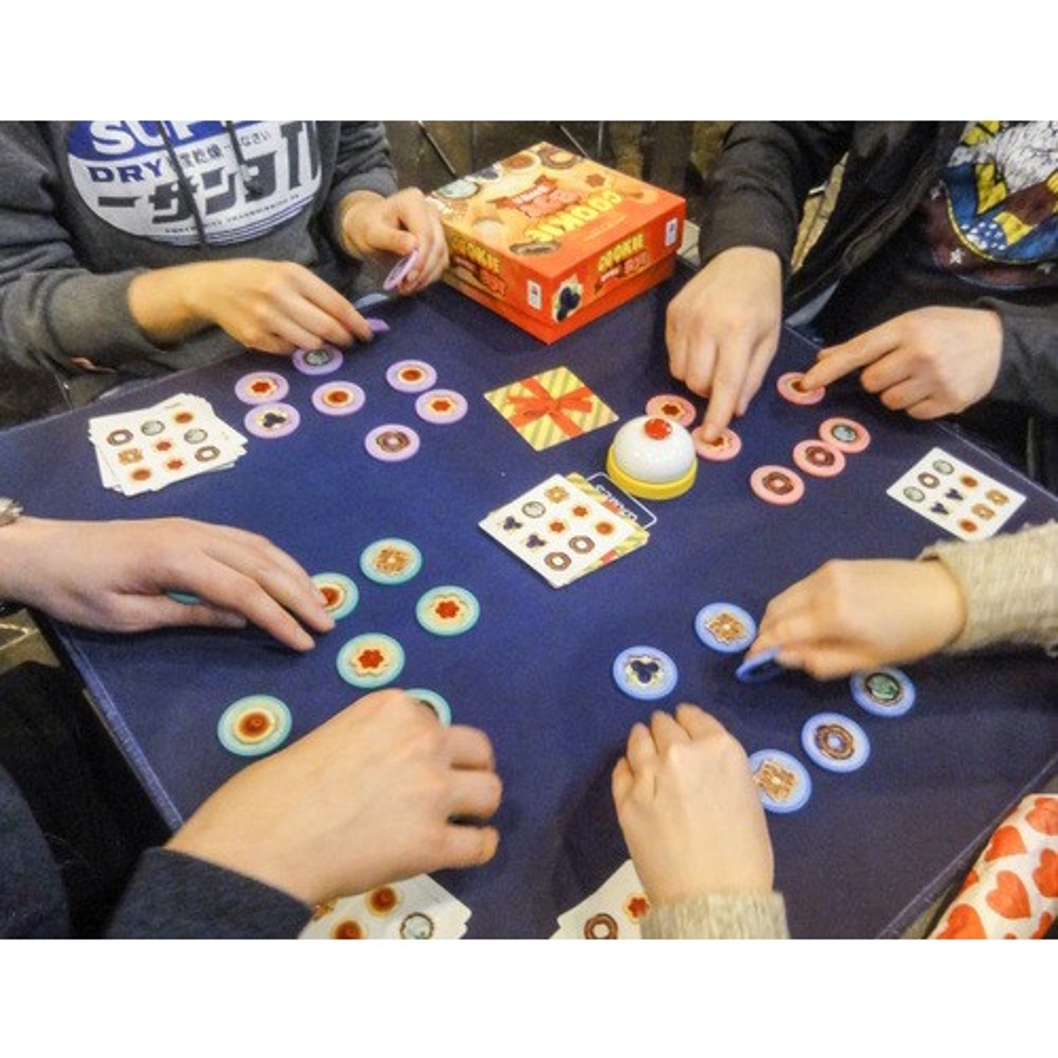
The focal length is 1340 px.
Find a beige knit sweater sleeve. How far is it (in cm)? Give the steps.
Pixel: (718, 917)
Edges: (640, 923), (786, 915)
Size in pixels = √((786 - 640)² + (923 - 915)²) = 146 px
Real size ≈ 8.3 cm
Distance = focal length · real size / size in pixels = 1340 · 8.3 / 146 = 76.2 cm
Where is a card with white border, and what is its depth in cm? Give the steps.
Pixel: (955, 496)
Edges: (900, 477), (1012, 513)
Size in pixels = √((1012 - 900)² + (513 - 477)²) = 118 px
Real size ≈ 9.1 cm
Distance = focal length · real size / size in pixels = 1340 · 9.1 / 118 = 103.3 cm
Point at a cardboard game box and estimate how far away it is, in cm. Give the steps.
Pixel: (557, 238)
Edges: (447, 235), (680, 240)
Size in pixels = √((680 - 447)² + (240 - 235)²) = 233 px
Real size ≈ 20.9 cm
Distance = focal length · real size / size in pixels = 1340 · 20.9 / 233 = 120.2 cm
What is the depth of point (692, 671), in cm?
90.4
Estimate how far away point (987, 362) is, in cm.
110.3
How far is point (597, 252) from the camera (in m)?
1.156
